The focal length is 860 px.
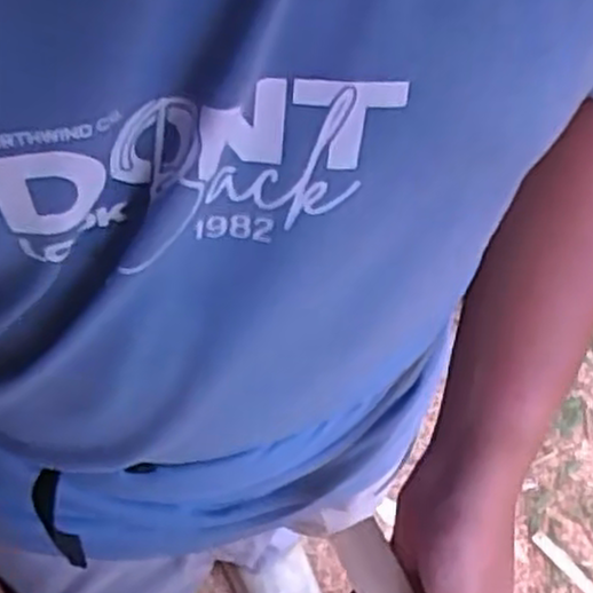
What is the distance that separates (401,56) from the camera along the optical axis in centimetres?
26.3

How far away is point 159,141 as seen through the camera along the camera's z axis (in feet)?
0.903

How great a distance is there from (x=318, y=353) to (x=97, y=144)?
14.9cm

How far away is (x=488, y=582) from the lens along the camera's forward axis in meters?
0.474

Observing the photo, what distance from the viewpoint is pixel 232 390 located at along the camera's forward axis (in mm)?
381

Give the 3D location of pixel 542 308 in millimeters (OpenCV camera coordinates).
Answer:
(138, 7, 480)

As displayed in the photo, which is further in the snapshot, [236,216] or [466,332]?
[466,332]

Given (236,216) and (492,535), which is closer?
(236,216)

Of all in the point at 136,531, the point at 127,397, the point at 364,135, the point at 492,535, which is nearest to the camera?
the point at 364,135

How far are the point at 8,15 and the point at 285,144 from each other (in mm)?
90

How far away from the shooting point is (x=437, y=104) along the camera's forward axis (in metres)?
0.277

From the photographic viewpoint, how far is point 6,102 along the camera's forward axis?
24.0 cm

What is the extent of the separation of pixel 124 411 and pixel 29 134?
0.529 ft

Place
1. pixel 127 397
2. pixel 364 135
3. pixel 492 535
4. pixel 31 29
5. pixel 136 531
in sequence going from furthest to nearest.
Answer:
pixel 136 531, pixel 492 535, pixel 127 397, pixel 364 135, pixel 31 29

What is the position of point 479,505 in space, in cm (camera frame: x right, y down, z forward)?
(10.2, 11.7, 47.1)

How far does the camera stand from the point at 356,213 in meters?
0.302

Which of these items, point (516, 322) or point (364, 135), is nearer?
point (364, 135)

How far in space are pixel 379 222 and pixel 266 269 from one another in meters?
0.047

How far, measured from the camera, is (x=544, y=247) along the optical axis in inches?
18.89

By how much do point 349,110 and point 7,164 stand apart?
0.337 feet

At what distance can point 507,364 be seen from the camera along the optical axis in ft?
1.571

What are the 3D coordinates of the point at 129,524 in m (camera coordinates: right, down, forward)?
(-0.117, 0.160, 0.600)

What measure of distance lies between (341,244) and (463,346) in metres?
0.217
